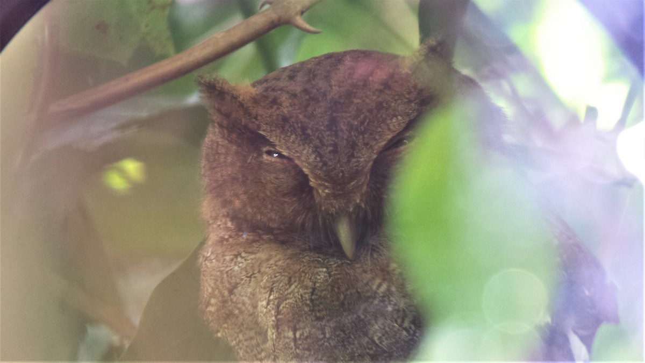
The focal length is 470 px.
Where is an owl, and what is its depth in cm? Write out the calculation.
Position in the image: (327, 218)
Edges: (157, 287), (505, 151)
Size in the image = √((505 - 157)² + (287 - 151)²) = 374 px
True size ≈ 9.3 cm
Distance from the camera = focal length · true size / size in the image = 470 · 9.3 / 374 = 11.7 cm
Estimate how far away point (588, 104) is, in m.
0.117
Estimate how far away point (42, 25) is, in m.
0.128
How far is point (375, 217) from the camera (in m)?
0.116
